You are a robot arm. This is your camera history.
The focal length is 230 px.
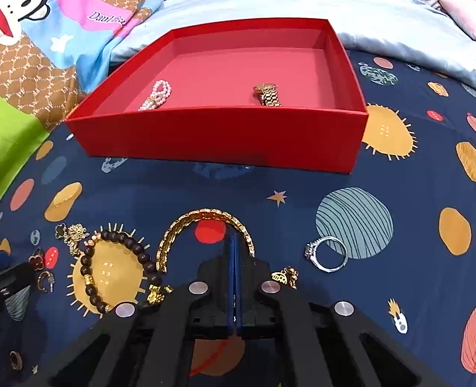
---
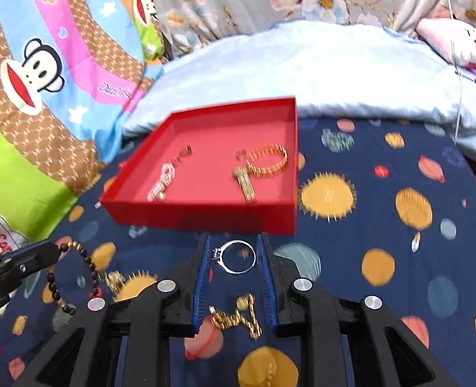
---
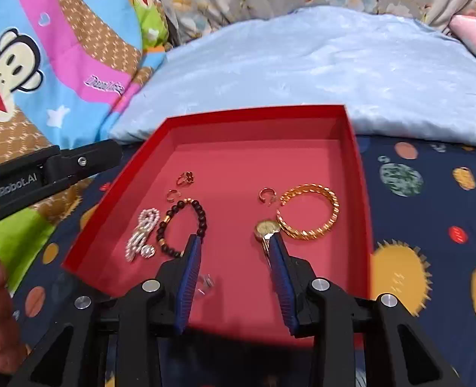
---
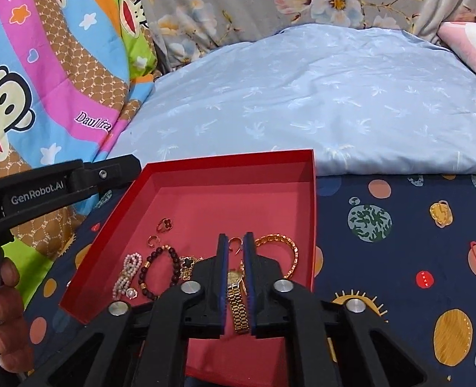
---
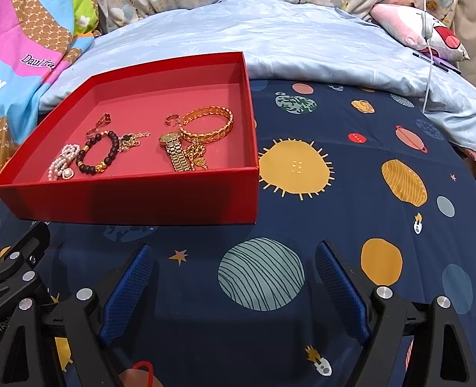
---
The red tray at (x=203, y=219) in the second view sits twenty-four centimetres from the camera.
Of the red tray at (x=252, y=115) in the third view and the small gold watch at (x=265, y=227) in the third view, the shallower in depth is the small gold watch.
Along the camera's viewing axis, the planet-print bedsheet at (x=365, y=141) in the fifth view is twenty-two centimetres out.
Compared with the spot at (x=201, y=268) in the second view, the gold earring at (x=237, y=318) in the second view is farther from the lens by nine centimetres.
